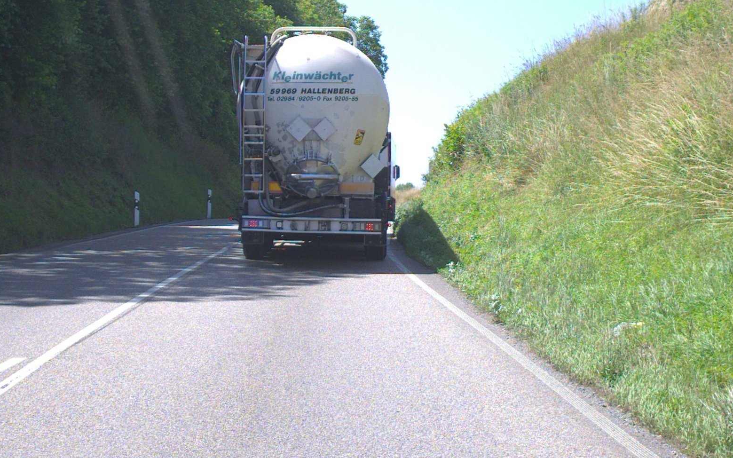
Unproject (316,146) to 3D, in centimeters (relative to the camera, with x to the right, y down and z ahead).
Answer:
(-79, -131, 2550)

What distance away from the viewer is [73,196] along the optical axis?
39161 mm

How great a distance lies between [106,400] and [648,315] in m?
5.89

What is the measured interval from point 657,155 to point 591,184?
3646mm

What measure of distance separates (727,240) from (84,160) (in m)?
28.3

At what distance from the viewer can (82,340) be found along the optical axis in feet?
49.7

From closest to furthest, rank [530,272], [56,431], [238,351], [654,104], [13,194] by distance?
[56,431]
[238,351]
[530,272]
[654,104]
[13,194]

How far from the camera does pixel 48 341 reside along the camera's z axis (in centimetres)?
1511

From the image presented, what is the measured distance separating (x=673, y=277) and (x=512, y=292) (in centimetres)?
319

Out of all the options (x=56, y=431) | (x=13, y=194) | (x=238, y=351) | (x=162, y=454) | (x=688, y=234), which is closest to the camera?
(x=162, y=454)

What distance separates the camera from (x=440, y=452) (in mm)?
9426

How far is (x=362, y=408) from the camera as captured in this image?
1121cm

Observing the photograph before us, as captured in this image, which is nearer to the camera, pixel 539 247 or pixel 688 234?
pixel 688 234

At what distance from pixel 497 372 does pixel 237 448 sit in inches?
174

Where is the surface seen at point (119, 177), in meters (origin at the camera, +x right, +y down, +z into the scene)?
(-6.98, -1.45, 45.36)

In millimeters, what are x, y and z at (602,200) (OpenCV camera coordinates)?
(3641, -445, 24866)

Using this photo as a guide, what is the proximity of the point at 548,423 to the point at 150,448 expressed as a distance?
278 cm

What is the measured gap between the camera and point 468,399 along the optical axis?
11844 millimetres

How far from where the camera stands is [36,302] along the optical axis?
1903 cm

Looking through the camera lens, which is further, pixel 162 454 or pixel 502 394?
pixel 502 394

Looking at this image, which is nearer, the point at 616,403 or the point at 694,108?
the point at 616,403

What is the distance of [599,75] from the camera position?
31843mm

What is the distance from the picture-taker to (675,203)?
20090 mm
